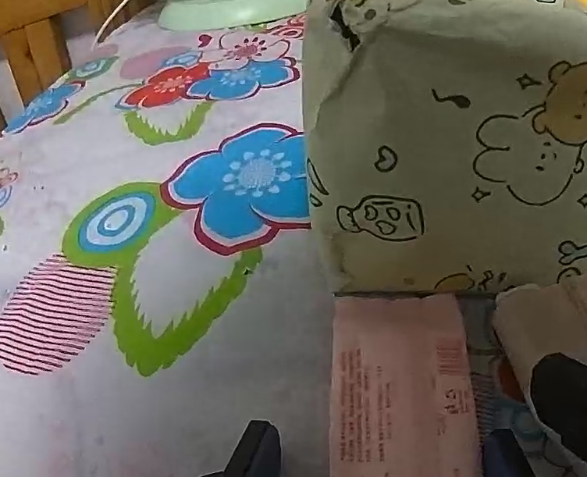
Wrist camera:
Now determine: the spot at (408, 117) or the spot at (48, 369), which is farther from the camera? Probably the spot at (48, 369).
How far away from the viewer does the spot at (338, 447) sit? Measure in cm. Roughly 11.2 centimeters.
What's the distance from my viewpoint to the spot at (186, 94)? Measure in cm. Close to 29.9 centimeters.
From the viewpoint of this shot, is the spot at (275, 31) under 50 centimeters away? Yes or no? Yes
Camera distance of the spot at (370, 178)? Measure in cm. Somewhere near 11.7 centimeters.
